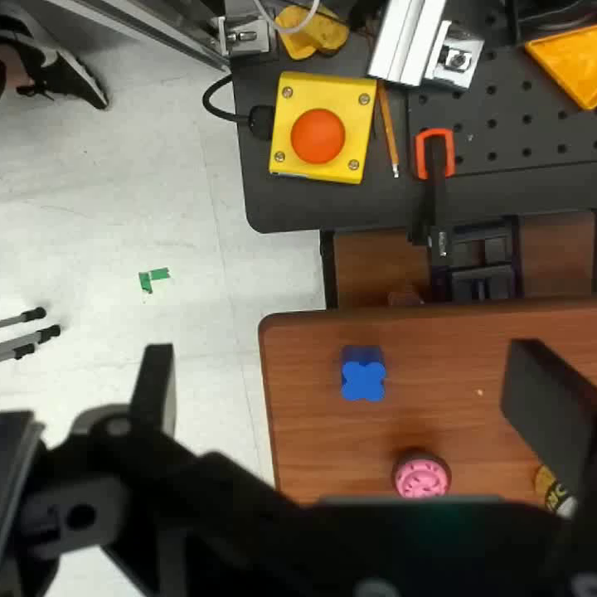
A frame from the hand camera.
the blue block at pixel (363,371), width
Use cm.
Around 3.8 centimeters
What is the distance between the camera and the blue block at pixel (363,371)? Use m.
Around 0.523 meters
